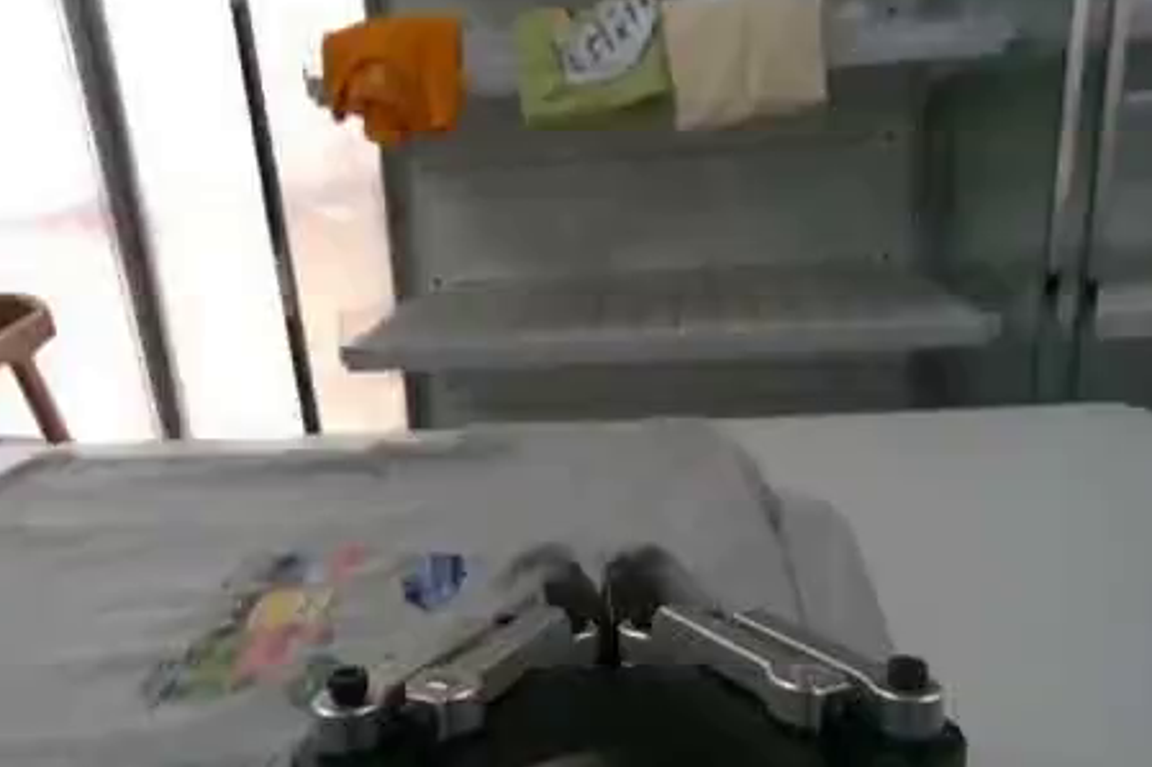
[request] Before the grasp: does the fabric located at (588, 52) fit within a 30 centimeters grip aperture? (yes/no)
[reply] yes
[request] Let me check the distance from the fabric located at (588, 52) to the cloth located at (742, 32). Round it.
[reply] I get 19 centimeters.
